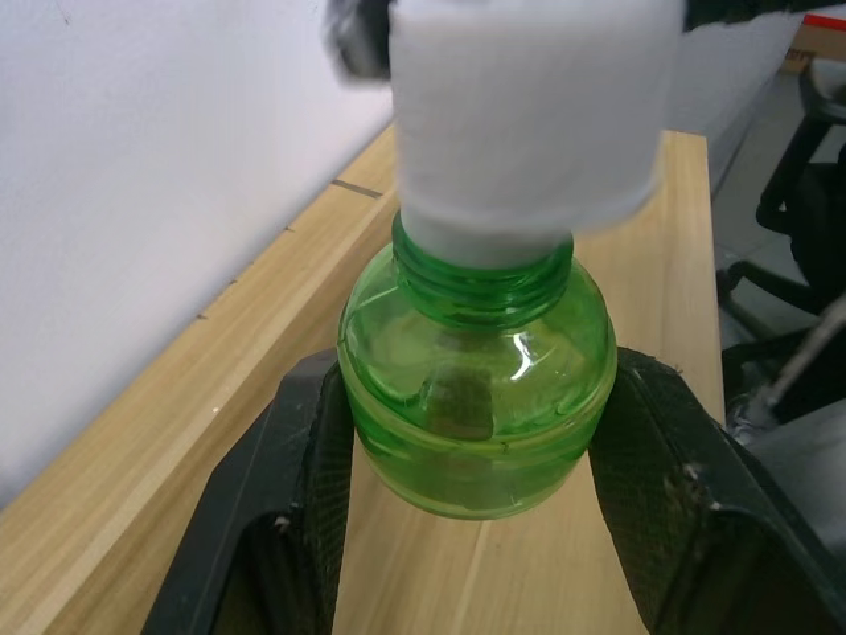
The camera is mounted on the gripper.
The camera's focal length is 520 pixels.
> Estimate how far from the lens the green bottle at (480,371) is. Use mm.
About 68 millimetres.
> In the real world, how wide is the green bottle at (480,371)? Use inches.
About 1.6 inches.
